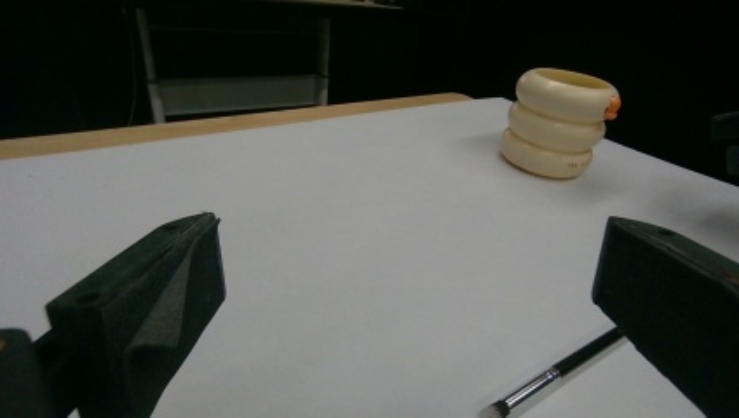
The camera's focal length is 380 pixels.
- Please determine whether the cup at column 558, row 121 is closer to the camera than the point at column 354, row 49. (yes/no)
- yes
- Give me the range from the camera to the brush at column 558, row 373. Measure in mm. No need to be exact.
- approx. 208 millimeters
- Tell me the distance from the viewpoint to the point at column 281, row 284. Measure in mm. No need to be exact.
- approx. 241 millimeters
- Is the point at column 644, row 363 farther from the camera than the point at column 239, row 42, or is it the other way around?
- the point at column 239, row 42
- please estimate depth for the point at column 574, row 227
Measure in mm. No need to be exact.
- approx. 342 millimeters
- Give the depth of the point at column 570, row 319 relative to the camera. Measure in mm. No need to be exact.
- approx. 244 millimeters
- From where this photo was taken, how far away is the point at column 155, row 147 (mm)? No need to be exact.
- approx. 379 millimeters
